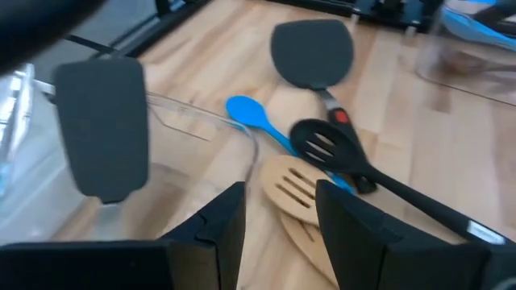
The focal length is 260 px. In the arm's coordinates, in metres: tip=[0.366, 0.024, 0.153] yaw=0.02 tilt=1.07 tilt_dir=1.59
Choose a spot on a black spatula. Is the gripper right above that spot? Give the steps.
Black spatula: pixel (101, 103)
Going straight down, the gripper lands at: (271, 288)
Gap right in the image ≈ -0.147 m
Gap up in the image ≈ 0.117 m
Image right, in the arm's axes = (cos(yaw), sin(yaw)) = (cos(0.02), sin(0.02)) = (1.000, 0.020)
Image up, in the arm's axes = (-sin(yaw), cos(yaw)) = (-0.020, 1.000)
Move = gap right · image right + gap up · image up = -0.147 · (1.000, 0.020) + 0.117 · (-0.020, 1.000) = (-0.149, 0.114) m
Goal = tip + move = (0.366, 0.024) + (-0.149, 0.114) = (0.217, 0.138) m
Length of the move = √((-0.149)² + 0.114²) = 0.188 m
Lined up (within 0.02 m)? 0.188 ≥ 0.02, so no
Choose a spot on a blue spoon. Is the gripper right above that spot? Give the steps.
Blue spoon: pixel (246, 111)
Going straight down, the gripper lands at: (271, 288)
Gap right in the image ≈ -0.029 m
Gap up in the image ≈ 0.207 m
Image right, in the arm's axes = (cos(yaw), sin(yaw)) = (cos(0.02), sin(0.02)) = (1.000, 0.020)
Image up, in the arm's axes = (-sin(yaw), cos(yaw)) = (-0.020, 1.000)
Move = gap right · image right + gap up · image up = -0.029 · (1.000, 0.020) + 0.207 · (-0.020, 1.000) = (-0.033, 0.206) m
Goal = tip + move = (0.366, 0.024) + (-0.033, 0.206) = (0.333, 0.230) m
Length of the move = √((-0.033)² + 0.206²) = 0.209 m
Lined up (within 0.02 m)? 0.209 ≥ 0.02, so no
